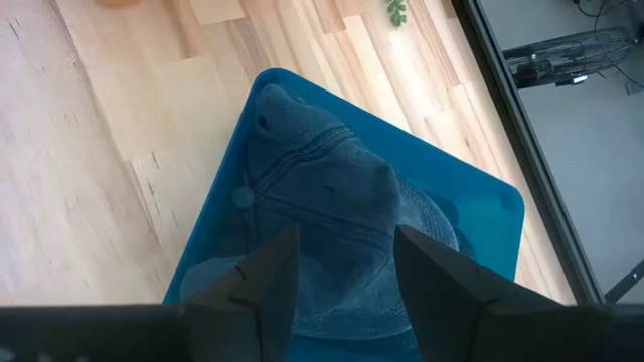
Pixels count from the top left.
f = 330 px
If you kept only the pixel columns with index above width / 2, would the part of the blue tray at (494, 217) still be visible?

yes

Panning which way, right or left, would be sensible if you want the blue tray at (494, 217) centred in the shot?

right

